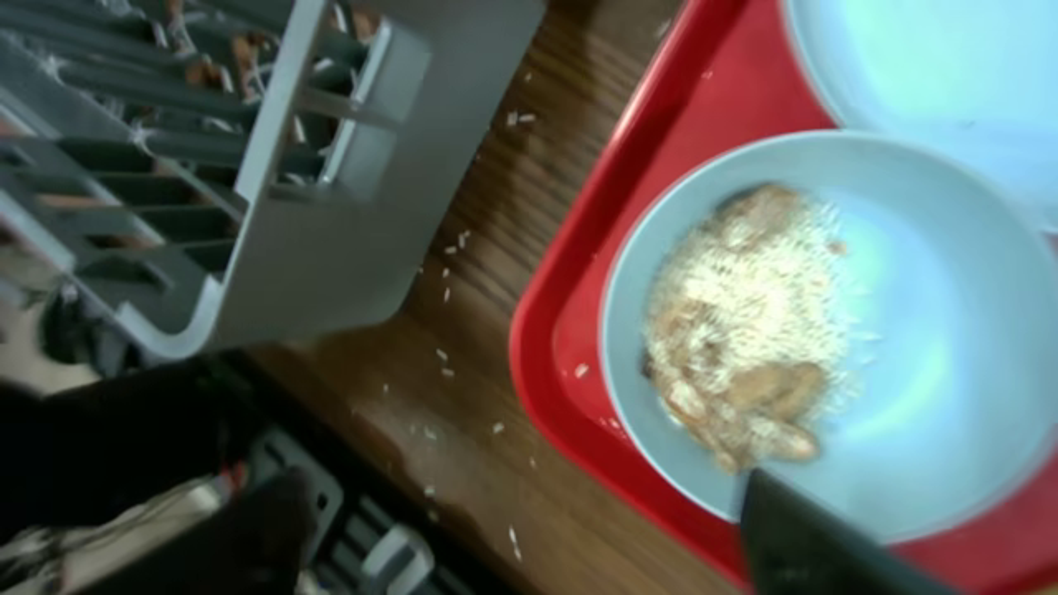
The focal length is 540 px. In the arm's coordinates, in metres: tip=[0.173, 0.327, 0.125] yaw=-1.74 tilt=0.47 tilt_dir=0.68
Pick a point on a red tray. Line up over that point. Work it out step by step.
Red tray: pixel (721, 96)
Spot straight below the gripper: (628, 360)
Gap right in the picture ≈ 0.026 m
Gap up in the picture ≈ 0.096 m
Picture right, in the arm's axes = (cos(yaw), sin(yaw)) = (cos(-1.74), sin(-1.74)) = (-0.168, -0.986)
Picture up, in the arm's axes = (-sin(yaw), cos(yaw)) = (0.986, -0.168)
Move = gap right × picture right + gap up × picture up = 0.026 × (-0.168, -0.986) + 0.096 × (0.986, -0.168) = (0.090, -0.042) m
Target = tip + move = (0.173, 0.327) + (0.090, -0.042) = (0.263, 0.285) m
Length of the move = √(0.090² + (-0.042)²) = 0.099 m
Lined up before moving (within 0.02 m)? 0.099 ≥ 0.02, so no
